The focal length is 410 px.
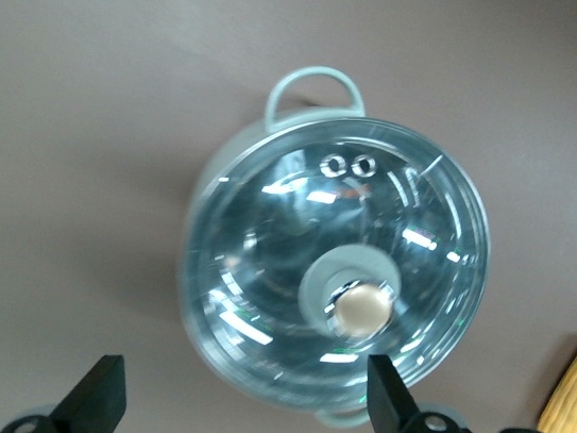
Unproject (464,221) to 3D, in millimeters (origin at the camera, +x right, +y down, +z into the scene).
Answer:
(134, 4, 318)

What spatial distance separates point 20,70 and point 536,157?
0.541m

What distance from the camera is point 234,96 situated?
1.309 feet

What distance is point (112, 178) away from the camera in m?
0.400

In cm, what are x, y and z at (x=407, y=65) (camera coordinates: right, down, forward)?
(12.2, -15.5, 42.2)

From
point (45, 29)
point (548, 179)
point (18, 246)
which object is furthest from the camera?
point (548, 179)

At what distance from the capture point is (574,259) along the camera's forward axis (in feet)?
1.698

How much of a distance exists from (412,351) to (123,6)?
39.4 centimetres

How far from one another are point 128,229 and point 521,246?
0.451 metres

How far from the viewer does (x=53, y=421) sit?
0.109 meters

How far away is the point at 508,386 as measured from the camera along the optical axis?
0.555 meters

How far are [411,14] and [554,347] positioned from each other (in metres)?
0.456

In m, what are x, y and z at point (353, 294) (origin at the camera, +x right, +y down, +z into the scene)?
(0.040, 0.048, 0.259)

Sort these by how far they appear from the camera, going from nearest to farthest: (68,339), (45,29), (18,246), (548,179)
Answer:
(45,29) → (18,246) → (68,339) → (548,179)

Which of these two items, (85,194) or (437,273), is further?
(85,194)

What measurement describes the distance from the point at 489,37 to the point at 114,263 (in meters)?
0.455

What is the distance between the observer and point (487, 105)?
44.8 cm

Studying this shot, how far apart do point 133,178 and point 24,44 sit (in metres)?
0.151

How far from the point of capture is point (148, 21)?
0.370 m

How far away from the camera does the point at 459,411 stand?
552 mm

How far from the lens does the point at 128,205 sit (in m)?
0.410

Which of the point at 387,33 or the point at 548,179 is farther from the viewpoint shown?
the point at 548,179

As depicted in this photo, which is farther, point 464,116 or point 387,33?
point 464,116
